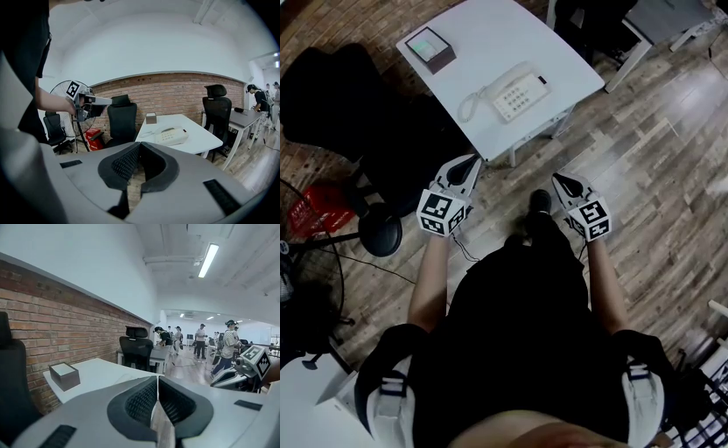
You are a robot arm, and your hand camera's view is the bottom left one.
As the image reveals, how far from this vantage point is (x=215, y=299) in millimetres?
2404

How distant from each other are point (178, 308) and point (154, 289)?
3.859 ft

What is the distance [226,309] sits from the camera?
2.25 m

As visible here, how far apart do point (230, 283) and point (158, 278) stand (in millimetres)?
3080

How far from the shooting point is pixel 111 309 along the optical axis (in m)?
1.27

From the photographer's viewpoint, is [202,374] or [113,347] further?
[202,374]

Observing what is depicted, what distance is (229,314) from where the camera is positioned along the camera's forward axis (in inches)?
88.33

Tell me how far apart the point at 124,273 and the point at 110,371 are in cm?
134.7

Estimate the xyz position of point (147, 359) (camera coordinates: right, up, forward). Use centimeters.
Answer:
(10.1, -33.9, 122.3)

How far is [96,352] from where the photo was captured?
1073 mm

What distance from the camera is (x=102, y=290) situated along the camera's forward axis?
88.3 cm

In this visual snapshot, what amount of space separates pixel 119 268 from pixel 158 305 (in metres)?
2.47

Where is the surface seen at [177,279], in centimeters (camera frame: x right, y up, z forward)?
(139.0, 222.0, 275.4)

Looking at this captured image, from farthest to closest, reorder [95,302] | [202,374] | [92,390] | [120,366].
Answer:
[202,374]
[95,302]
[120,366]
[92,390]

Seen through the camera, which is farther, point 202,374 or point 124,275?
point 202,374

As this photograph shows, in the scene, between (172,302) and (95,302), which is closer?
(95,302)

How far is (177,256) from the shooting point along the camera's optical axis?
1.30m

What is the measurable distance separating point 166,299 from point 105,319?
278.1 cm

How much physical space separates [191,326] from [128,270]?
490.0cm

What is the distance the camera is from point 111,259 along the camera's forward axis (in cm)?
86.9

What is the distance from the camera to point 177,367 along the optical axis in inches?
102.73

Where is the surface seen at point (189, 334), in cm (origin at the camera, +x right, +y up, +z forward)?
(302.1, 5.7, 478.1)

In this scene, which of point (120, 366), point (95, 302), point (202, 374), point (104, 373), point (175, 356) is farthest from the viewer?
point (175, 356)
